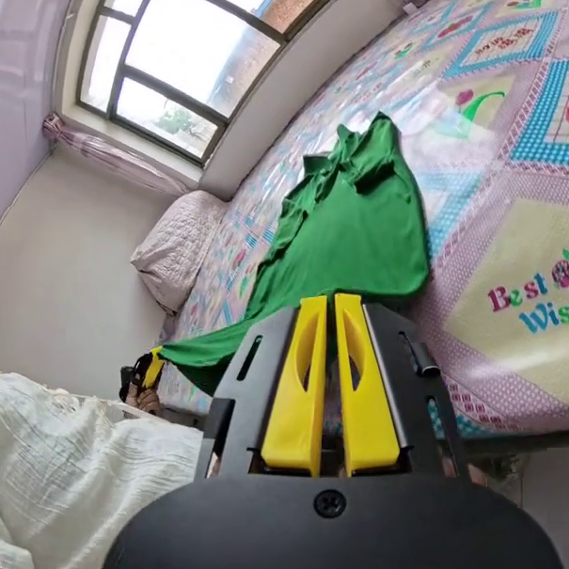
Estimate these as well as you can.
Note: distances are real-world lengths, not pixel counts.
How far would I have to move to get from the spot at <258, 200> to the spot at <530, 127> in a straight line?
129.8 cm
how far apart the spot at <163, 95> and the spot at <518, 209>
276.0 cm
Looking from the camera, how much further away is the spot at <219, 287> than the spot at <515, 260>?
111.3 cm
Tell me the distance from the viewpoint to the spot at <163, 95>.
196.9 cm
